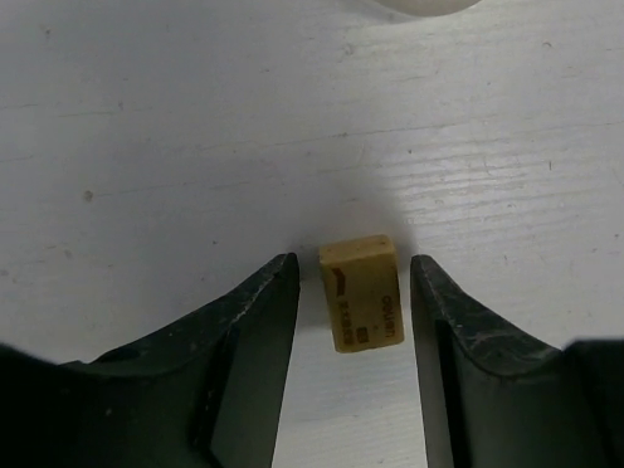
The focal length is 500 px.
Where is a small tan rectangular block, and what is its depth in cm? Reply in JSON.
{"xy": [361, 307], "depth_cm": 14.4}
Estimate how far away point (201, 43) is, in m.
0.125
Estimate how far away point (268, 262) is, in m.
0.136
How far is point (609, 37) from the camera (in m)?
0.141
